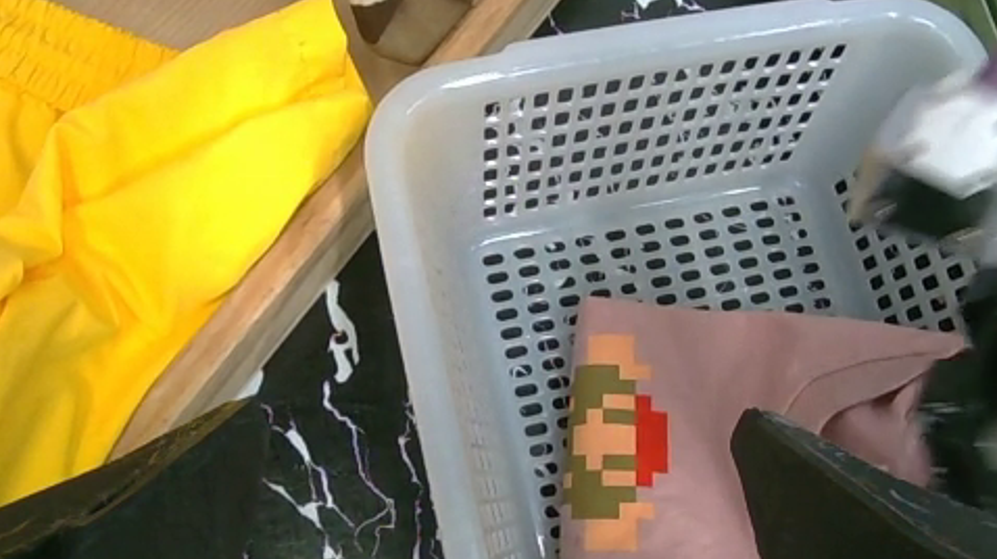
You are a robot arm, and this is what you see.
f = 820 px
Seen from the camera, the yellow garment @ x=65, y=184 lies at a depth of twelve inches.
Lining my fingers up with the yellow garment takes a sideways move of seven inches left.
The lateral shift required before the jaws line up with the white basket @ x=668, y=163 is three inches right.
